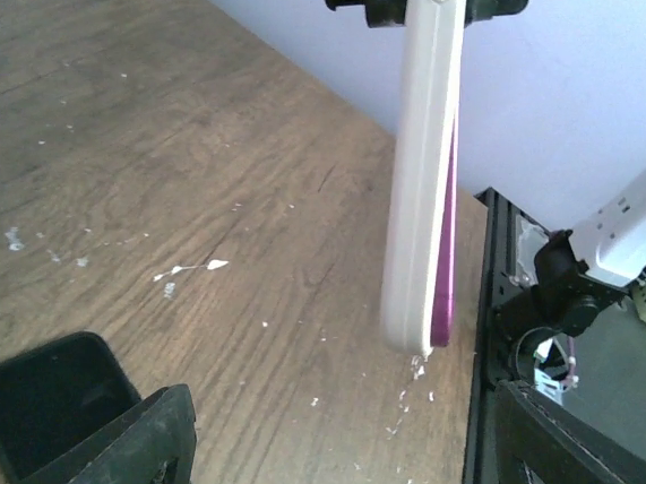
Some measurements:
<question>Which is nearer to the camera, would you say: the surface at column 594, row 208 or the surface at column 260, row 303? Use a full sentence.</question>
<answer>The surface at column 594, row 208 and the surface at column 260, row 303 differ in depth, and the closer of them is the surface at column 260, row 303.</answer>
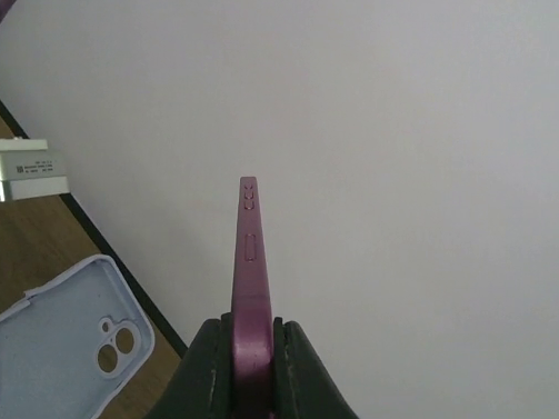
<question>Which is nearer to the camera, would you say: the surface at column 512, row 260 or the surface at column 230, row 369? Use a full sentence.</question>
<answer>The surface at column 512, row 260 and the surface at column 230, row 369 differ in depth, and the closer of them is the surface at column 230, row 369.</answer>
